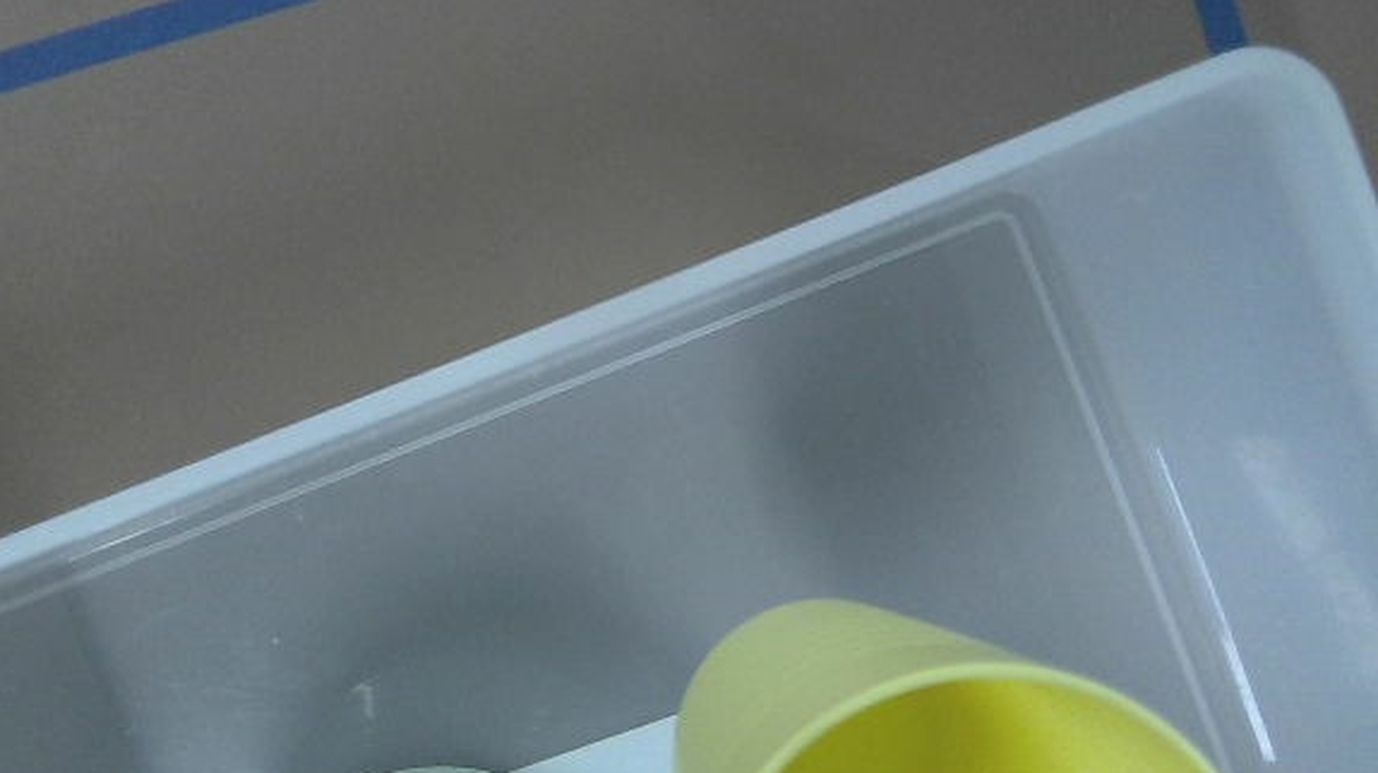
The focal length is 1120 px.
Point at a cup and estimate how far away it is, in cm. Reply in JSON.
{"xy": [858, 742], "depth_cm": 22.2}
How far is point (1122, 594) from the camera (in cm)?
27.3
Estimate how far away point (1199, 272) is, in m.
0.269
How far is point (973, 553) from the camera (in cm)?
27.2
